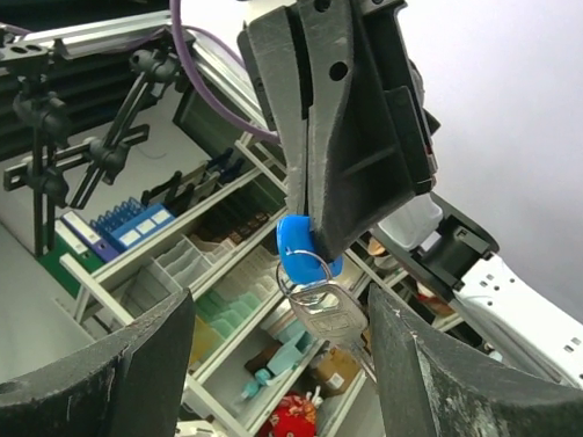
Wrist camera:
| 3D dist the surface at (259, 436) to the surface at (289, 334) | 54 centimetres |
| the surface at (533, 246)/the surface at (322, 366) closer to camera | The surface at (533, 246) |
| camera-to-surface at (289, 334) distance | 240 centimetres |
